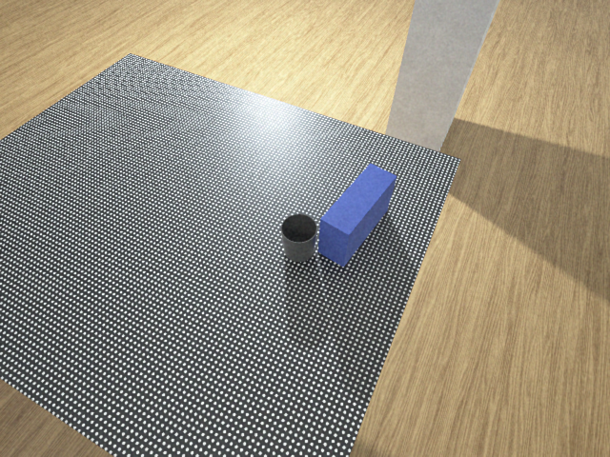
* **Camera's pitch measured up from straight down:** 37°
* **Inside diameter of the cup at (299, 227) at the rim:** 0.074 m
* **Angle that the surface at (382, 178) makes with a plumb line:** 90°
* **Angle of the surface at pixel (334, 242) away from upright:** 0°
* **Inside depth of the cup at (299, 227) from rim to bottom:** 0.078 m
